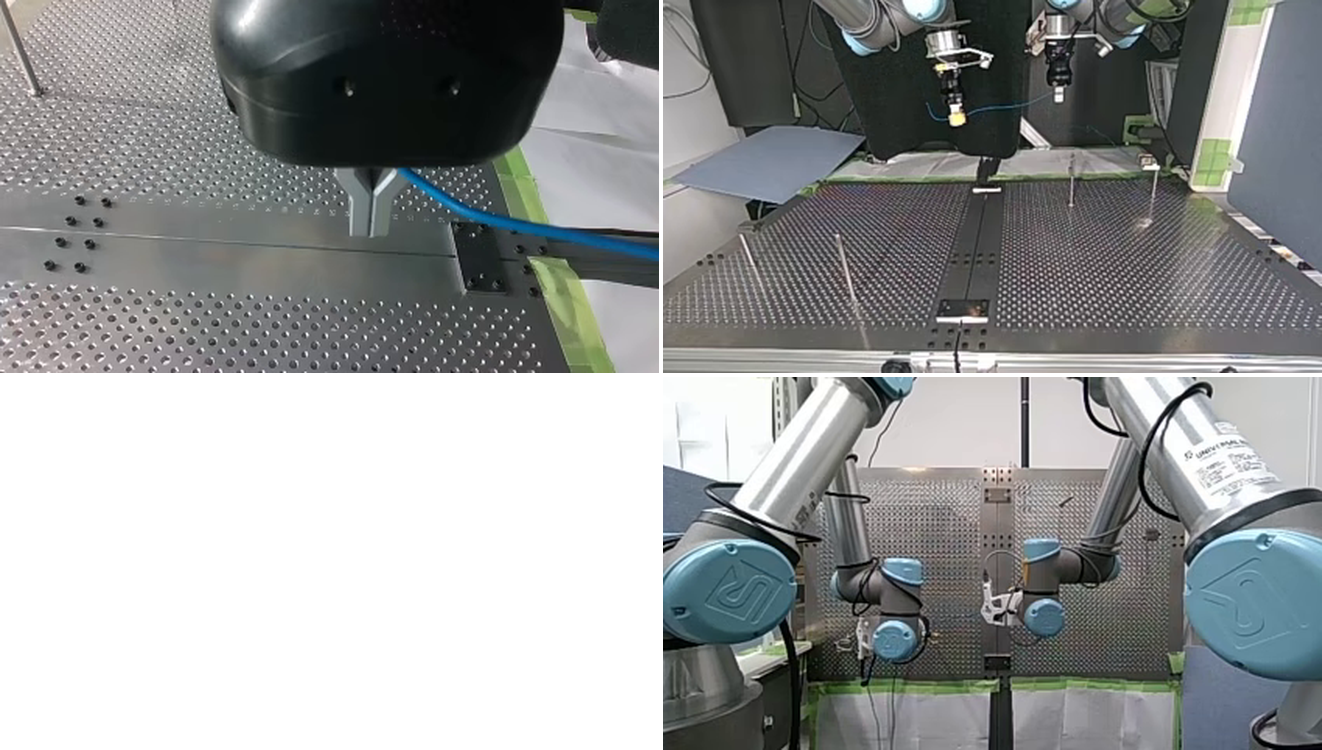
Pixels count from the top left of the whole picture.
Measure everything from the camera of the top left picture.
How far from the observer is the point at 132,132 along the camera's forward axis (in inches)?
25.24

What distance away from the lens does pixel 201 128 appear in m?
0.66

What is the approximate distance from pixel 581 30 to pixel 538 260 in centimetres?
70.4

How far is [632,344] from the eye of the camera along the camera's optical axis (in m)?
0.52

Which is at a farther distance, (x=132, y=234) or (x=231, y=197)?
(x=231, y=197)

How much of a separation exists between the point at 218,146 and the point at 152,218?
14.1cm

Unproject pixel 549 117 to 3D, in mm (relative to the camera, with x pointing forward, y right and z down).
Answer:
(787, 356, -139)

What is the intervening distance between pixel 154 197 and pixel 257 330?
0.22m

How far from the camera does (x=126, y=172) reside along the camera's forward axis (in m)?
0.59

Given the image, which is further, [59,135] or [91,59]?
[91,59]

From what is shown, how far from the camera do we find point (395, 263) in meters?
0.55

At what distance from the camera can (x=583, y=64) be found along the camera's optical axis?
0.96 metres

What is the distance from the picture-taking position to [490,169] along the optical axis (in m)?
0.68

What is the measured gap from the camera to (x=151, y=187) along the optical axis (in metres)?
0.58

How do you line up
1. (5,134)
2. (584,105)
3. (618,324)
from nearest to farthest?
(618,324)
(5,134)
(584,105)

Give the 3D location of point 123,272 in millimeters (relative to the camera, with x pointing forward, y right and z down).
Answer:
(501, -223, 76)

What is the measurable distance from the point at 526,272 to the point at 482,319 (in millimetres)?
91
